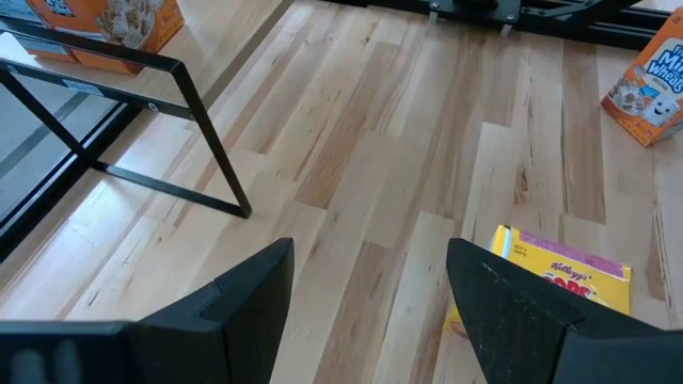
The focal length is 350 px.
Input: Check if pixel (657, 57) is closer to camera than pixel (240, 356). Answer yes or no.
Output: no
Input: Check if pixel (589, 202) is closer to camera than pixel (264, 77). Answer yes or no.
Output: yes
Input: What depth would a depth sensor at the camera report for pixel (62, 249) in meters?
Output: 0.335
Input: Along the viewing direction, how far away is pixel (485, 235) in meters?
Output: 0.336
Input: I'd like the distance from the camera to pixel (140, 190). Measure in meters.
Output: 0.371
